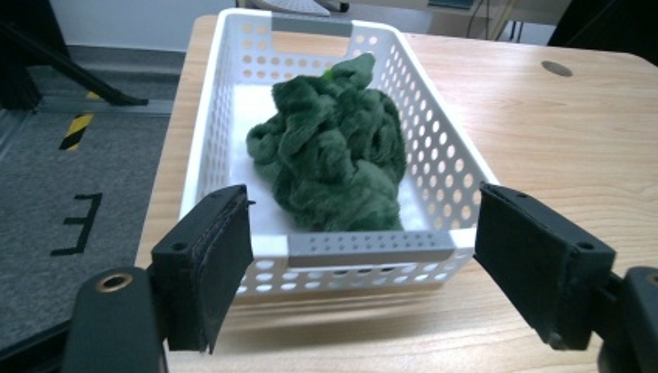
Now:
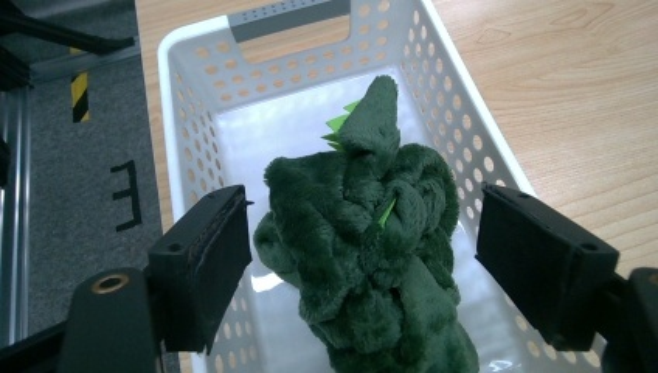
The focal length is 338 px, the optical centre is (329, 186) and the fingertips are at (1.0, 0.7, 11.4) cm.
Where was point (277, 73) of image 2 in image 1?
[289, 66]
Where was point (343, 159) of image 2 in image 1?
[331, 79]
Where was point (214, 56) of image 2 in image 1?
[253, 34]
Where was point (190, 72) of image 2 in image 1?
[232, 40]
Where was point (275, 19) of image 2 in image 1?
[302, 23]
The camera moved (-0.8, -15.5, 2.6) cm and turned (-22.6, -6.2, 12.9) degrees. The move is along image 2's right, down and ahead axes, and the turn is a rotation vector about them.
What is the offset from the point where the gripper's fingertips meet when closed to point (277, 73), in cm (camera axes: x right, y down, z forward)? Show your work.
In image 1: (289, 66)
Lens distortion: small
With the camera's turn undone = (289, 66) rotated by (22.6, 6.2, -12.9) degrees = (271, -103)
Shift in y = -103 - 73 = -176 px
Pixels from centre = -103 - 186 = -289 px
Depth = (focal length * move down - pixels from centre * move ahead) / shift = (338 * (-15.5) - (-289) * 2.6) / (-176) = (-5239 - (-751.4)) / (-176) = -4487.6 / (-176) = 25.5 cm
Right of the camera = (x - centre x) * depth / focal length = (277 - 329) * 25.5 / 338 = -3.9 cm
Down from the camera = (y - centre y) * depth / focal length = (73 - 186) * 25.5 / 338 = -8.5 cm
From the fingertips = (right, down, depth) - fingertips = (-3.9, -8.5, 25.5) - (1.0, 0.7, 11.4) = (-4.9, -9.2, 14.1) cm
Between the fingers? no
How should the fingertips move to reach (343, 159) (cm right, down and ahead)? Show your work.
In image 1: (331, 79)
Lens distortion: small
With the camera's turn undone = (331, 79) rotated by (22.6, 6.2, -12.9) degrees = (325, -100)
Shift in y = -100 - 159 = -259 px
Pixels from centre = -100 - 186 = -286 px
Depth = (focal length * move down - pixels from centre * move ahead) / shift = (338 * (-15.5) - (-286) * 2.6) / (-259) = (-5239 - (-743.6)) / (-259) = -4495.4 / (-259) = 17.4 cm
Right of the camera = (x - centre x) * depth / focal length = (343 - 329) * 17.4 / 338 = 0.7 cm
Down from the camera = (y - centre y) * depth / focal length = (159 - 186) * 17.4 / 338 = -1.4 cm
From the fingertips = (right, down, depth) - fingertips = (0.7, -1.4, 17.4) - (1.0, 0.7, 11.4) = (-0.3, -2.1, 6.0) cm
Between the fingers? no
